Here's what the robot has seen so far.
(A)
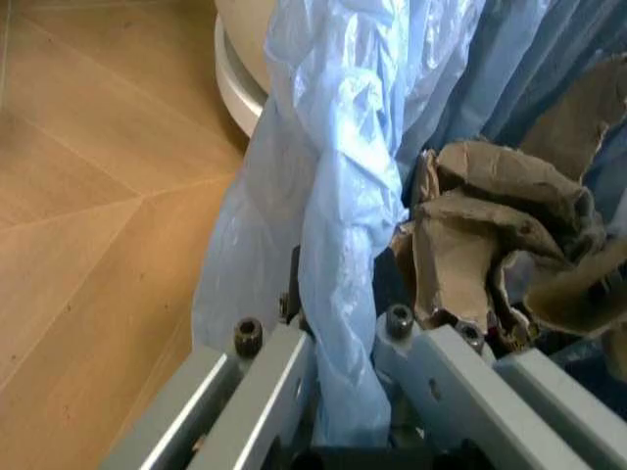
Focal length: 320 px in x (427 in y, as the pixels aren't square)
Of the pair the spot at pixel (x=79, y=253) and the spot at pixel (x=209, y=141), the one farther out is the spot at pixel (x=209, y=141).
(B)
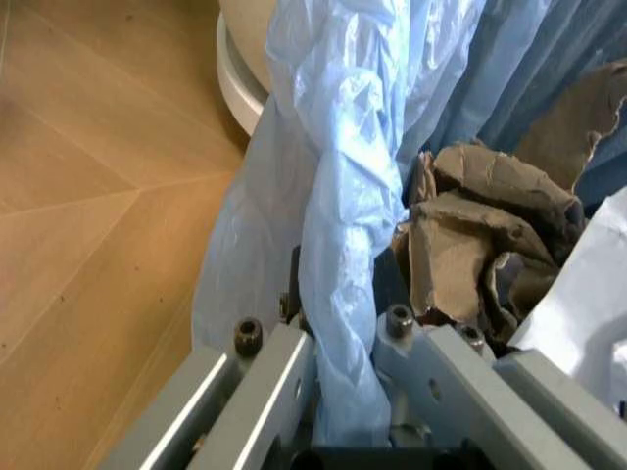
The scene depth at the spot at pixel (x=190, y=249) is 479 millimetres.
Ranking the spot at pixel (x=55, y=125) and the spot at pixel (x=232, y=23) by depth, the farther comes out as the spot at pixel (x=55, y=125).
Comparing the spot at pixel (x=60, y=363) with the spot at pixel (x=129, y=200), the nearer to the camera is the spot at pixel (x=60, y=363).
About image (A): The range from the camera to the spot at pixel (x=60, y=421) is 367 millimetres.
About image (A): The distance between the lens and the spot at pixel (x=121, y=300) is 433 millimetres.
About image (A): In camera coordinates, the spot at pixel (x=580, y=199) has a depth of 185 millimetres.
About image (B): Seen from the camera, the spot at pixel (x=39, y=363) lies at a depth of 381 millimetres.
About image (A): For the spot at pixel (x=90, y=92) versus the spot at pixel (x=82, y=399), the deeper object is the spot at pixel (x=90, y=92).
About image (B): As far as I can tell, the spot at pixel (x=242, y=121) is 504 millimetres from the camera.
